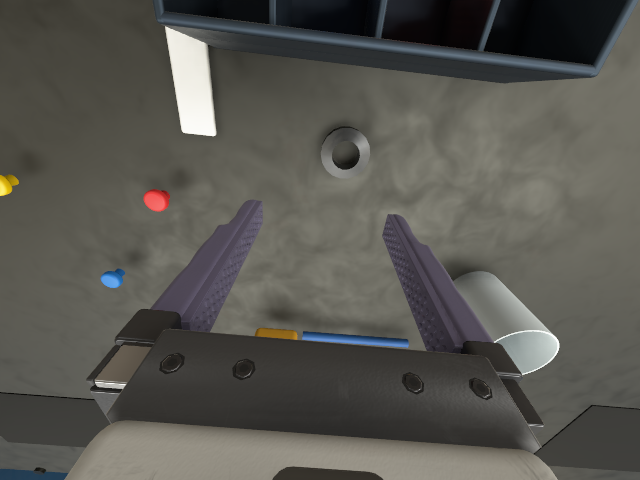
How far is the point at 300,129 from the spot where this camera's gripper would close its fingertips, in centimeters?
21.0

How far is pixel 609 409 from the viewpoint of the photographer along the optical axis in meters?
0.641

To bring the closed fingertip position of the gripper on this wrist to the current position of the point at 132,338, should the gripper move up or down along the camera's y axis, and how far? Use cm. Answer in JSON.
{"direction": "down", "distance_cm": 4.0}

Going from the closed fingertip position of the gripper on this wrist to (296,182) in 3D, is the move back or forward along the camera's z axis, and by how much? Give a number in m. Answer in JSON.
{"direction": "forward", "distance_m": 0.198}

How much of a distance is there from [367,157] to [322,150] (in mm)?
59

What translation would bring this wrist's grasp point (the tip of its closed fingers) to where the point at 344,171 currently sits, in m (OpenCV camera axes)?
(0.029, -0.076, 0.164)

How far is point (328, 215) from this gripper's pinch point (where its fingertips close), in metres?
0.225

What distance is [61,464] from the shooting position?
2.943 feet

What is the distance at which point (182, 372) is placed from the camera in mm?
52

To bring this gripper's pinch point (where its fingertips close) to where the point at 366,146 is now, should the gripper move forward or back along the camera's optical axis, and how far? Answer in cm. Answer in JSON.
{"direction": "forward", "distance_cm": 15.2}

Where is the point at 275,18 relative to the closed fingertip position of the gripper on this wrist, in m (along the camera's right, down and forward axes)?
(-0.037, -0.159, 0.029)

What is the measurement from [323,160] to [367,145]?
0.193ft

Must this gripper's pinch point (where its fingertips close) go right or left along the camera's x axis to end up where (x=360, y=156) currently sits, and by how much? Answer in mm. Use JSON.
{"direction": "right", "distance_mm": 49}

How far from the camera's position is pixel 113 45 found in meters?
0.289

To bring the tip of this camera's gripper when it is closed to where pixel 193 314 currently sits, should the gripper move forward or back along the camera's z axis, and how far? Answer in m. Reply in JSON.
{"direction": "back", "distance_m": 0.089}

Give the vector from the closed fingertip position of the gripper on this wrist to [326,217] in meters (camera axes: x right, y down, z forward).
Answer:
(0.007, -0.021, 0.225)

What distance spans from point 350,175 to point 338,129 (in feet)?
0.195

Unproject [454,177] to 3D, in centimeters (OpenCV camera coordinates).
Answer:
(19.0, -8.9, 35.7)

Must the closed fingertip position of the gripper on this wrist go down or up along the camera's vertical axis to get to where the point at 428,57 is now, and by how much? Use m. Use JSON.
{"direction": "up", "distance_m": 0.127}

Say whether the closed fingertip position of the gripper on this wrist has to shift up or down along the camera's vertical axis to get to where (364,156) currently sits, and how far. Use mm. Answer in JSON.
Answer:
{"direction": "up", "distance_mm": 93}
